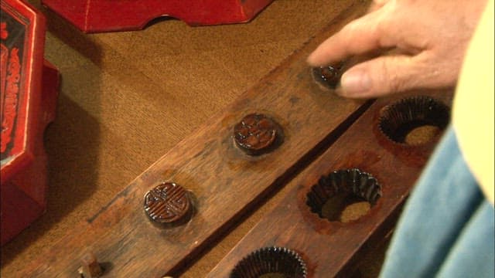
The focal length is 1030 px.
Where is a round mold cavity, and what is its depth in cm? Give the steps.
Pixel: (343, 195)
Edge pixels: (306, 203), (380, 187)
Size in the image = √((380 − 306)² + (203 − 187)²) = 76 px
Real size ≈ 4.7 cm
Depth = focal length × real size / size in the image = 1030 × 4.7 / 76 = 63.7 cm
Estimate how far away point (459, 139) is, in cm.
41.3
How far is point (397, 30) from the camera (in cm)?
54.9
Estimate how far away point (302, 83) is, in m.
0.651
